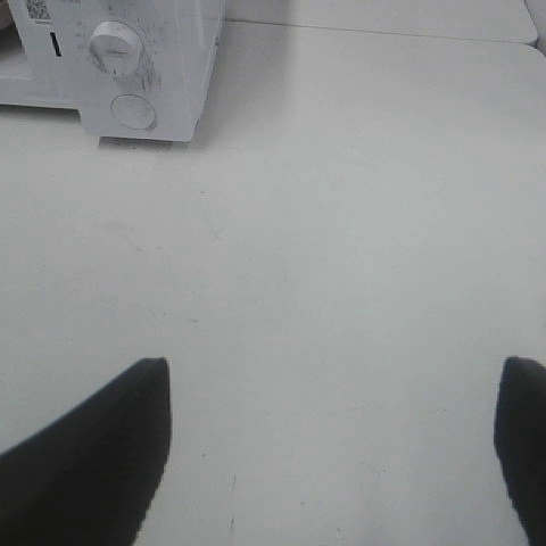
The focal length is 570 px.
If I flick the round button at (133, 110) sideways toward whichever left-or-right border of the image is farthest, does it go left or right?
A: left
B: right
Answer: B
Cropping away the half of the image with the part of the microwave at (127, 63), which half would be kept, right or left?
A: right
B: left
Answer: A
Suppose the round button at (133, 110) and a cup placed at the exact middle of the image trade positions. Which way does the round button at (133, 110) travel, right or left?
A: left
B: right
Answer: B
